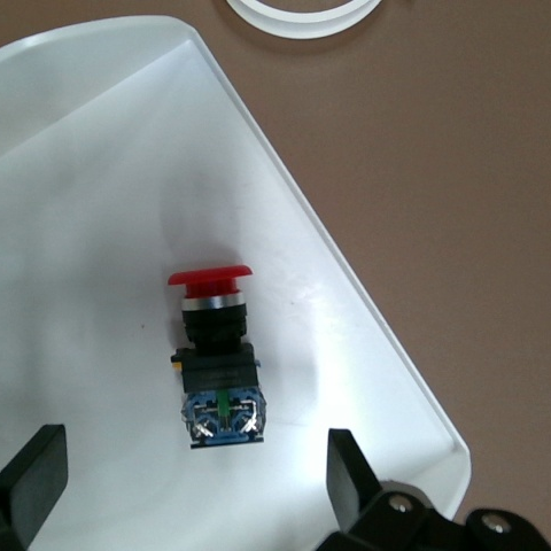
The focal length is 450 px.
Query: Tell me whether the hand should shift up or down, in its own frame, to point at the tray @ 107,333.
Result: Shift up.
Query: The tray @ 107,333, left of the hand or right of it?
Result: The answer is left.
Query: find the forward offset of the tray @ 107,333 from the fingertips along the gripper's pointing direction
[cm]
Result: Looks like 8.0cm.
